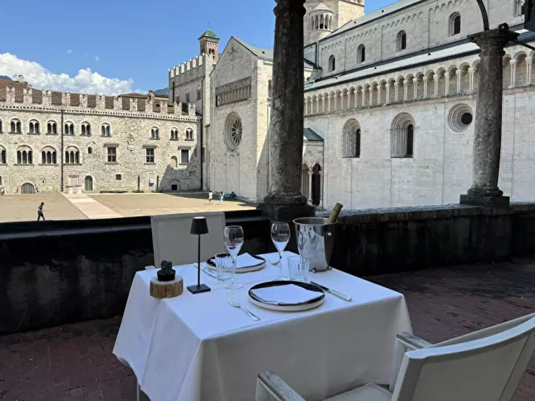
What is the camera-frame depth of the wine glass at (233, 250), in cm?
224.8
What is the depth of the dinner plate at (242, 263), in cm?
245.1
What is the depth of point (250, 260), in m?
2.574
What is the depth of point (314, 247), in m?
2.410
